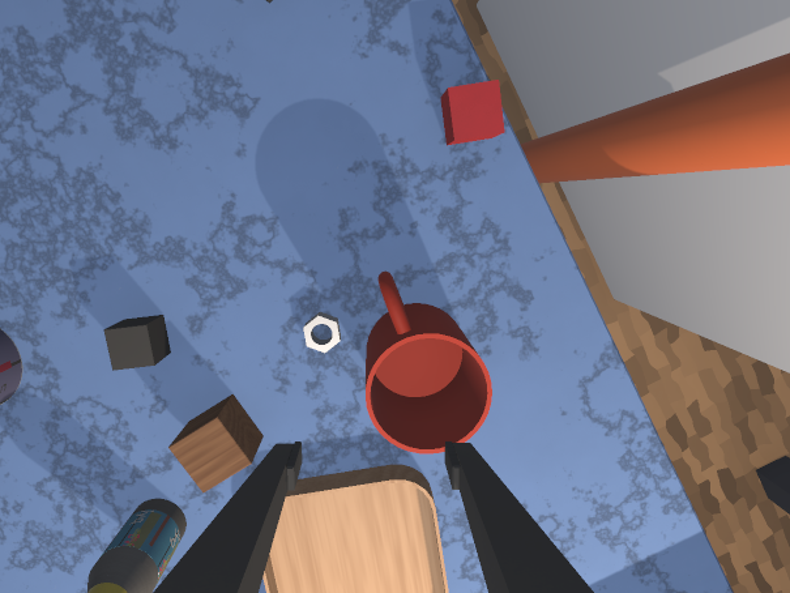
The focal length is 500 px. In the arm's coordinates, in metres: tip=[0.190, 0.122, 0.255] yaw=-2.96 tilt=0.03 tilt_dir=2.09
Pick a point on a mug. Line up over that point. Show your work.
Mug: at (423, 376)
Where the gripper would land: (370, 308)
Offset right in the picture: about 0.042 m
Offset up in the picture: about -0.055 m
Picture right, in the arm's axes = (cos(yaw), sin(yaw)) = (cos(-2.96), sin(-2.96)) = (-0.984, -0.181)
Picture up, in the arm's axes = (-sin(yaw), cos(yaw)) = (0.181, -0.984)
Move = offset right * picture right + offset up * picture up = 0.042 * (-0.984, -0.181) + (-0.055) * (0.181, -0.984) = (-0.051, 0.047) m
Target = tip + move = (0.190, 0.122) + (-0.051, 0.047) = (0.139, 0.169) m
Distance to move = sqrt((-0.051)^2 + 0.047^2) = 0.069 m
Already lined up (within 0.02 m)? 0.069 >= 0.02, so no
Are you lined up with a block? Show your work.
Block: at (217, 443)
Where the gripper would land: (370, 308)
Offset right in the picture: about -0.110 m
Offset up in the picture: about -0.090 m
Picture right, in the arm's axes = (cos(yaw), sin(yaw)) = (cos(-2.96), sin(-2.96)) = (-0.984, -0.181)
Picture up, in the arm's axes = (-sin(yaw), cos(yaw)) = (0.181, -0.984)
Move = offset right * picture right + offset up * picture up = -0.110 * (-0.984, -0.181) + (-0.090) * (0.181, -0.984) = (0.092, 0.108) m
Target = tip + move = (0.190, 0.122) + (0.092, 0.108) = (0.282, 0.230) m
Distance to move = sqrt(0.092^2 + 0.108^2) = 0.142 m
Lined up (within 0.02 m)? 0.142 >= 0.02, so no
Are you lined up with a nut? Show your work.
Nut: at (317, 342)
Where the gripper would land: (370, 308)
Offset right in the picture: about -0.040 m
Offset up in the picture: about -0.025 m
Picture right, in the arm's axes = (cos(yaw), sin(yaw)) = (cos(-2.96), sin(-2.96)) = (-0.984, -0.181)
Picture up, in the arm's axes = (-sin(yaw), cos(yaw)) = (0.181, -0.984)
Move = offset right * picture right + offset up * picture up = -0.040 * (-0.984, -0.181) + (-0.025) * (0.181, -0.984) = (0.035, 0.032) m
Target = tip + move = (0.190, 0.122) + (0.035, 0.032) = (0.225, 0.154) m
Distance to move = sqrt(0.035^2 + 0.032^2) = 0.047 m
Lined up (within 0.02 m)? 0.047 >= 0.02, so no
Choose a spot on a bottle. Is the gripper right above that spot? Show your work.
Bottle: at (140, 550)
Where the gripper would land: (370, 308)
Offset right in the picture: about -0.164 m
Offset up in the picture: about -0.163 m
Picture right, in the arm's axes = (cos(yaw), sin(yaw)) = (cos(-2.96), sin(-2.96)) = (-0.984, -0.181)
Picture up, in the arm's axes = (-sin(yaw), cos(yaw)) = (0.181, -0.984)
Move = offset right * picture right + offset up * picture up = -0.164 * (-0.984, -0.181) + (-0.163) * (0.181, -0.984) = (0.132, 0.190) m
Target = tip + move = (0.190, 0.122) + (0.132, 0.190) = (0.322, 0.312) m
Distance to move = sqrt(0.132^2 + 0.190^2) = 0.231 m
Lined up (within 0.02 m)? 0.231 >= 0.02, so no
